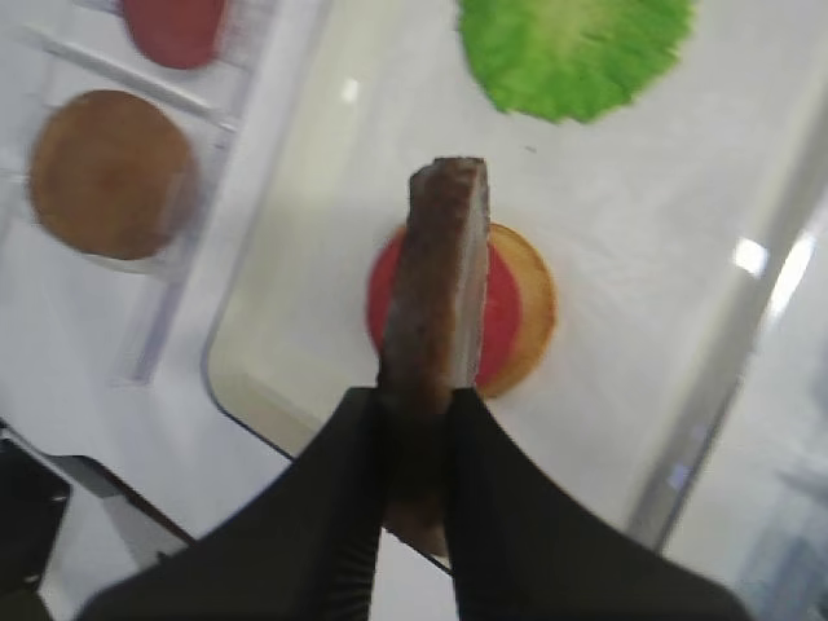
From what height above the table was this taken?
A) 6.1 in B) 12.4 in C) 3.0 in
B
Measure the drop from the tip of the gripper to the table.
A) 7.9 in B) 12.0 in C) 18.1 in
A
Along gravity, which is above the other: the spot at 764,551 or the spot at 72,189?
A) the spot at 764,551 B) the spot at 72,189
B
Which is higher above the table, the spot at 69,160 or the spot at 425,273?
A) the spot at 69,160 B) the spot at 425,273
B
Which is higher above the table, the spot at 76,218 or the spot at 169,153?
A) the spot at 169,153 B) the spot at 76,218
B
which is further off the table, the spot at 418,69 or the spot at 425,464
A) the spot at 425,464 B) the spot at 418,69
A
